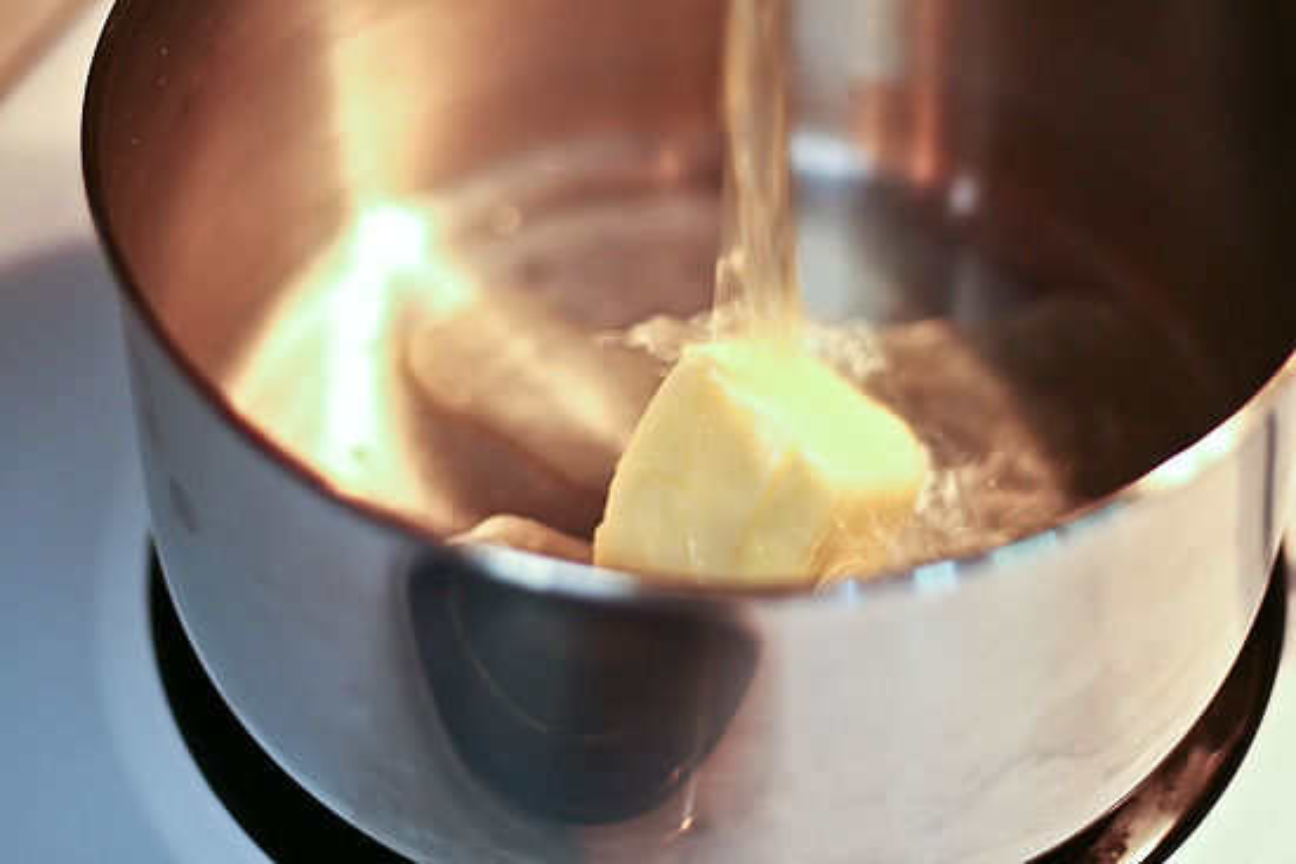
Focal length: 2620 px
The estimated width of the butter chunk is 46 mm.
